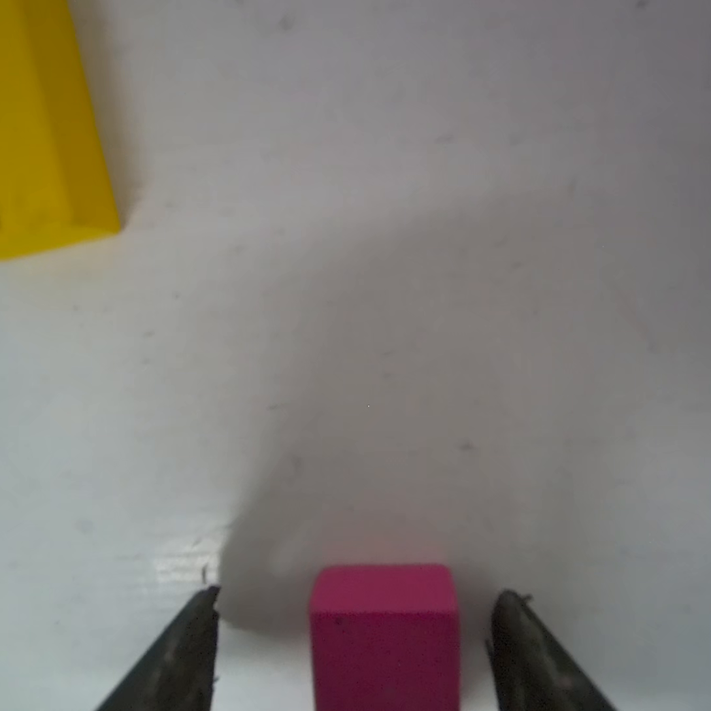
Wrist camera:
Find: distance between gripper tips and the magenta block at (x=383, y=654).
About 13 mm straight-line.
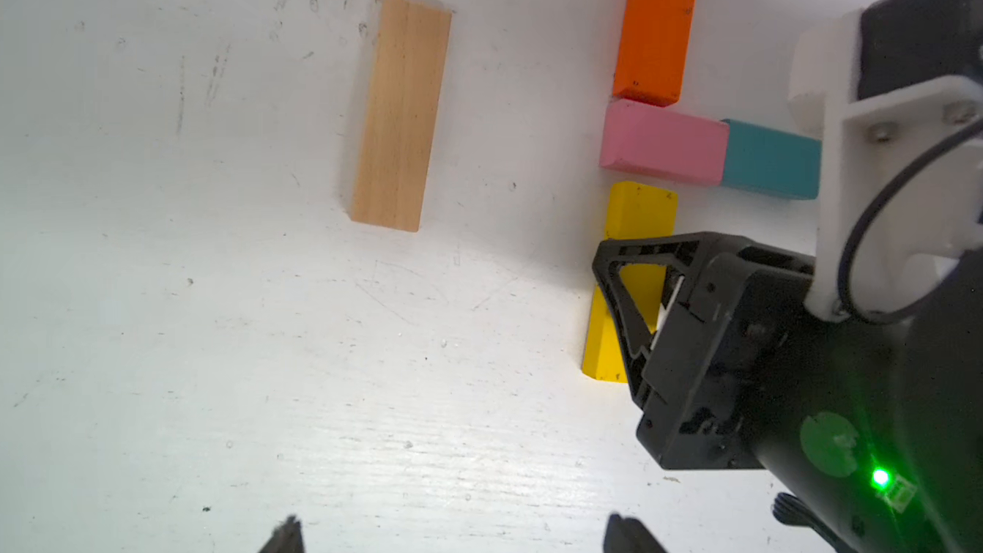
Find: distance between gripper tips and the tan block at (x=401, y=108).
About 160 mm straight-line.
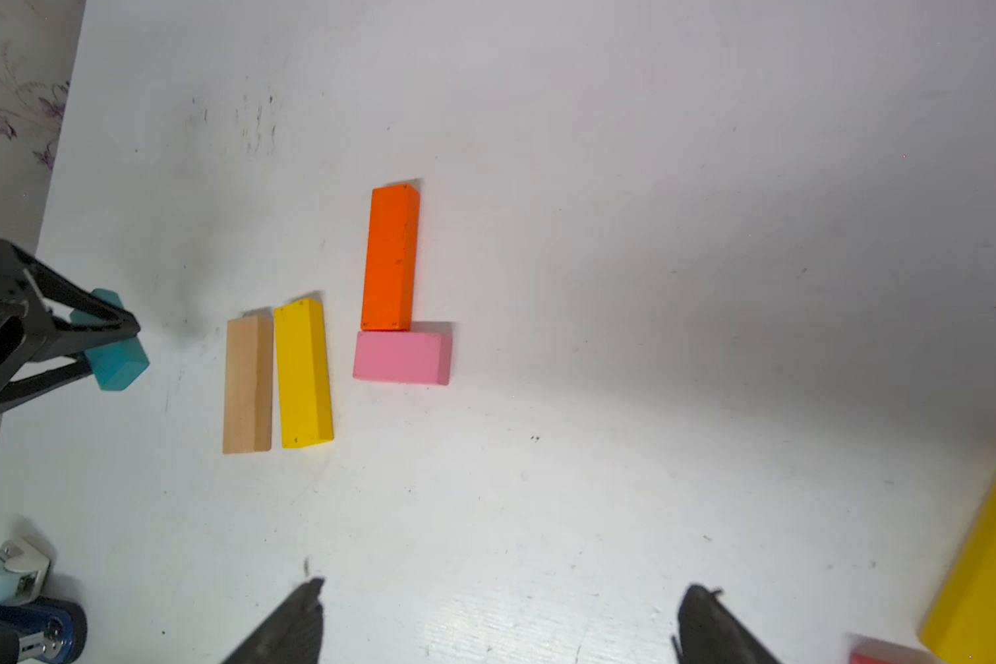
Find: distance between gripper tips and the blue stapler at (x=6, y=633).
About 418 mm straight-line.
